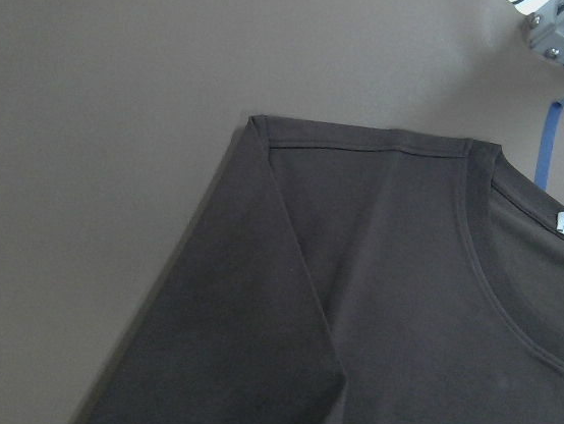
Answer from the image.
- Is pixel (396, 168) less than 20 centimeters away from where the picture was taken?
= no
- Estimate the camera's range to pixel (303, 182). I need it in cm. Number only.
= 26.3
- If I drew a straight line from pixel (480, 303) to pixel (449, 326), how long would it be, in cm? Number only.
= 2.6
